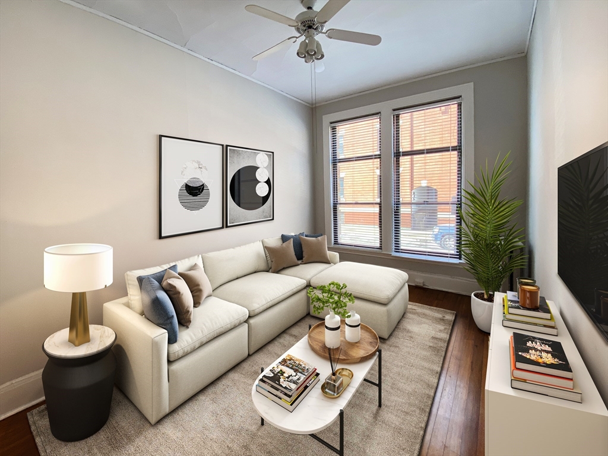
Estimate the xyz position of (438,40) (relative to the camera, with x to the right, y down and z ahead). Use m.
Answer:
(1.39, -1.94, 2.87)

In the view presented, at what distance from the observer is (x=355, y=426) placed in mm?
1680

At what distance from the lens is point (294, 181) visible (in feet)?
14.8

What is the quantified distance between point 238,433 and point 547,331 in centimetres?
183

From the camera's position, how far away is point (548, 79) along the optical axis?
2008 millimetres

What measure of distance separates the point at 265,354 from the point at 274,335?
0.23m

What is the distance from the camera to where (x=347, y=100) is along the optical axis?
4.50 m

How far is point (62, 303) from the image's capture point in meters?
2.13

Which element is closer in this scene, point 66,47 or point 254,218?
point 66,47

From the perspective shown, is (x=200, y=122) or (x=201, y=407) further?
(x=200, y=122)

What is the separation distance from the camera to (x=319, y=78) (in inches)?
147

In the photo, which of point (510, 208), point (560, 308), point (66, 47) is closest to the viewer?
point (560, 308)

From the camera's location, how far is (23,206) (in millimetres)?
1940

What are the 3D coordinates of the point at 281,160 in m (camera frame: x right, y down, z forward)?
(-0.35, -1.03, 4.24)

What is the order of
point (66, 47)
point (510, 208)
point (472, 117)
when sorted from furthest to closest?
1. point (472, 117)
2. point (510, 208)
3. point (66, 47)

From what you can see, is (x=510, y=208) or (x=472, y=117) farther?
(x=472, y=117)

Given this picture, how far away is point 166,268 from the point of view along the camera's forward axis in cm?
237

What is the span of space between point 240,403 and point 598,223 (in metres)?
2.14

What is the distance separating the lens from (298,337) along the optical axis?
2.71m

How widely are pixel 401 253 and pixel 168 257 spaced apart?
10.4 ft

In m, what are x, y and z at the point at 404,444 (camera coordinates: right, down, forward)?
(0.56, 1.21, 1.56)

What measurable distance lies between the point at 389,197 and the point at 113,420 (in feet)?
12.6

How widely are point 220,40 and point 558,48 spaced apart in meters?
2.73
